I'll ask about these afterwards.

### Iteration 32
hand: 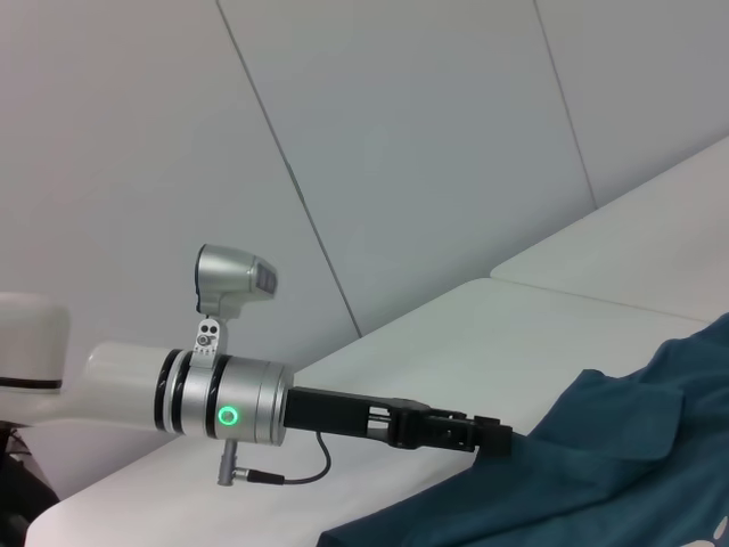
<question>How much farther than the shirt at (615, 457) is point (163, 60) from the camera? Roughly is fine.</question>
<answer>31 cm</answer>
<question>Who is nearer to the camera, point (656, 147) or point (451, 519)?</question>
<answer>Point (451, 519)</answer>

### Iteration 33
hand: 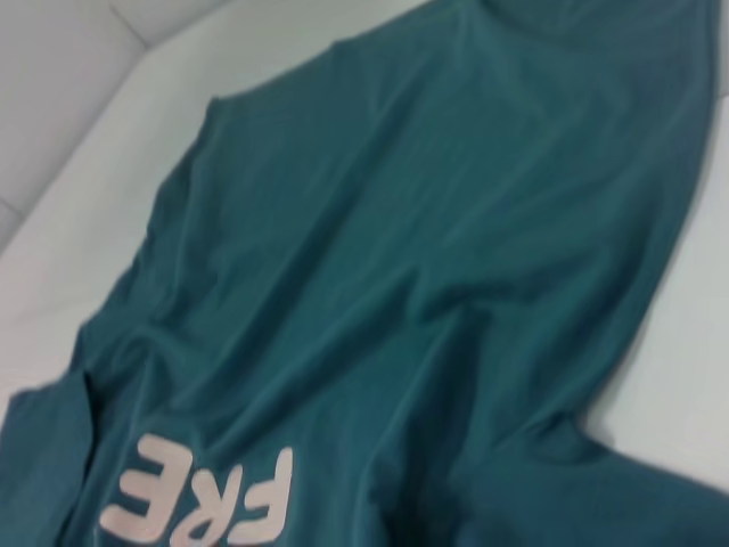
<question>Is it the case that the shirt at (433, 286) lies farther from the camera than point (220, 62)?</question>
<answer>No</answer>
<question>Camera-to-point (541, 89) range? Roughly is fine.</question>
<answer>43 cm</answer>

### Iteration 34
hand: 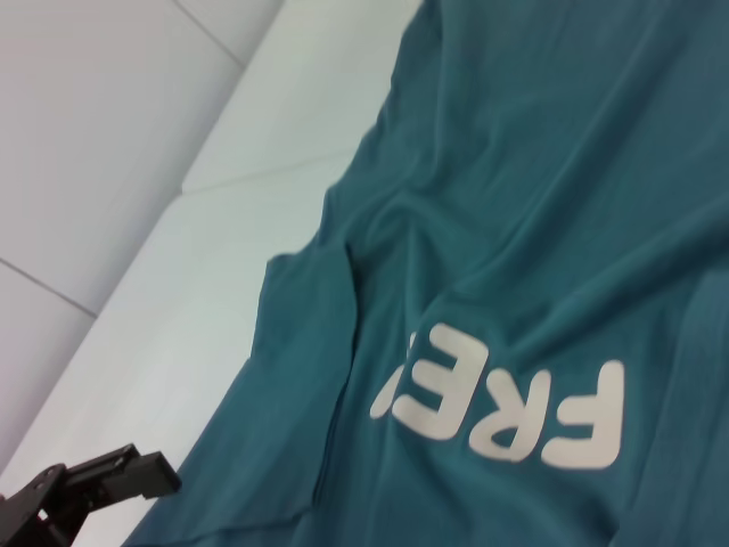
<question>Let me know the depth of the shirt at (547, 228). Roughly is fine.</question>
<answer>37 cm</answer>
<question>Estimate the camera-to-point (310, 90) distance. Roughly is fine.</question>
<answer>74 cm</answer>
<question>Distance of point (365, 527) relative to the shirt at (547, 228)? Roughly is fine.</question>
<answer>18 cm</answer>
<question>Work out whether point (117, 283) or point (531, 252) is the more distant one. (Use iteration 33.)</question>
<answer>Point (117, 283)</answer>
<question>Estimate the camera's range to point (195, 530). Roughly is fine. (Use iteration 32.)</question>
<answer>60 cm</answer>
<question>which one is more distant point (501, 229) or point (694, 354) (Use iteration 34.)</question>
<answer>Point (501, 229)</answer>
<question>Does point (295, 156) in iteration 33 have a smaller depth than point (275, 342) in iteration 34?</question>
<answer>No</answer>
